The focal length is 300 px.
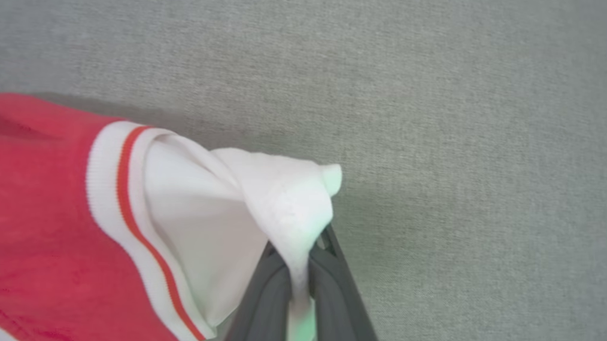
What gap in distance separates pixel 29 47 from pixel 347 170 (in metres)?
0.194

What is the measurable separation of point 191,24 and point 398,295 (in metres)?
0.197

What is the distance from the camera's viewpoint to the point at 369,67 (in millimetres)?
187

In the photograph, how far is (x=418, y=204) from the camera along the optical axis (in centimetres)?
17.5

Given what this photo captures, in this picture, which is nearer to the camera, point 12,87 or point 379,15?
point 12,87

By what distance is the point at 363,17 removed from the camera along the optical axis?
0.636 ft

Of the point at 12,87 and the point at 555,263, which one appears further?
the point at 555,263

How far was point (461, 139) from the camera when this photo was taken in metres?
0.188

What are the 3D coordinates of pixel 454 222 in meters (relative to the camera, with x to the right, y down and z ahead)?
(0.089, 0.031, 0.177)

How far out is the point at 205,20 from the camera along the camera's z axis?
0.176m

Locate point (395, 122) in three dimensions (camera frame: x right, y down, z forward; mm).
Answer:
(57, -29, 182)

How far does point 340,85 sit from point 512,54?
0.447 ft

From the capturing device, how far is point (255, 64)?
0.573 ft

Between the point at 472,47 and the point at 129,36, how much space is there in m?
0.224

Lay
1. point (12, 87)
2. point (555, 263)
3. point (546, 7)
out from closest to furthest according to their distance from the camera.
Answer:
1. point (12, 87)
2. point (555, 263)
3. point (546, 7)

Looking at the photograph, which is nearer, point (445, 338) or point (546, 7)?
point (445, 338)

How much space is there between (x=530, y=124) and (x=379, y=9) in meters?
0.130

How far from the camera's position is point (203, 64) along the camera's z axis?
16.9cm

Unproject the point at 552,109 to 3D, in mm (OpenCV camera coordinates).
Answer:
(178, -43, 208)

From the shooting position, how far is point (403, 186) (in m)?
0.175

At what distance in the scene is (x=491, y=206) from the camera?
0.184m

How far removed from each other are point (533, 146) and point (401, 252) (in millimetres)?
121

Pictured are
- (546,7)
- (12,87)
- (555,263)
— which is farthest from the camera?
(546,7)
